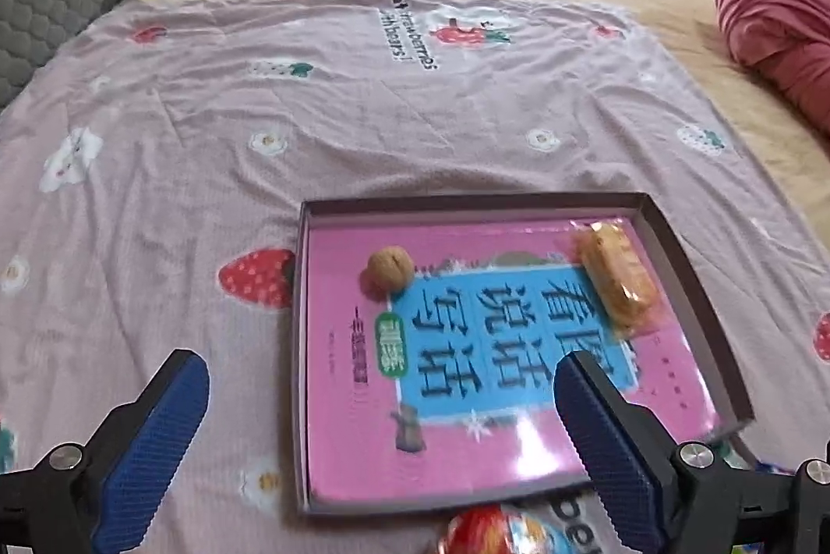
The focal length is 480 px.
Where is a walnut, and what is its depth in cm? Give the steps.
Pixel: (390, 271)
Endpoints: (369, 281), (411, 260)
Size in pixels = √((411 − 369)² + (281 − 260)²) = 47 px
True size ≈ 3.3 cm
Distance from the camera = focal length × true size ÷ size in pixels = 480 × 3.3 ÷ 47 = 33.7 cm
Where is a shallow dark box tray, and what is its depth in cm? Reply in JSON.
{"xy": [691, 286], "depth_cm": 32.6}
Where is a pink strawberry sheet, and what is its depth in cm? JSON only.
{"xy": [316, 126], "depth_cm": 46.0}
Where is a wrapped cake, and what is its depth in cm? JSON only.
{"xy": [616, 286], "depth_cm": 32.3}
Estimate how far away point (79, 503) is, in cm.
5.9
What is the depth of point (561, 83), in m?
0.55
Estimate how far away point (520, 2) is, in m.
0.77
